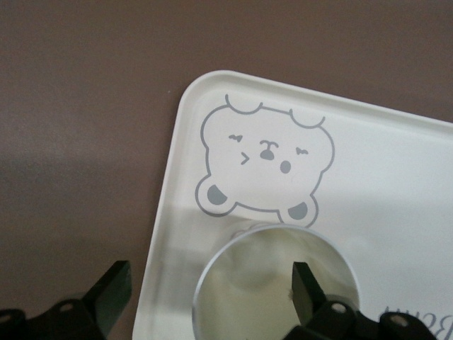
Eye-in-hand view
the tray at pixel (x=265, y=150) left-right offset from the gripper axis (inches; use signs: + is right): 1.5
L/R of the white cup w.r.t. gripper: right
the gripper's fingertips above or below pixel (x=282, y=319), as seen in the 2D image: above
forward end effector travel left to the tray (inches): 1.9
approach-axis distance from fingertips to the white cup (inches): 1.2
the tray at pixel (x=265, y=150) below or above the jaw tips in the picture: above
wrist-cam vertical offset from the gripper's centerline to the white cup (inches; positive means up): -1.3
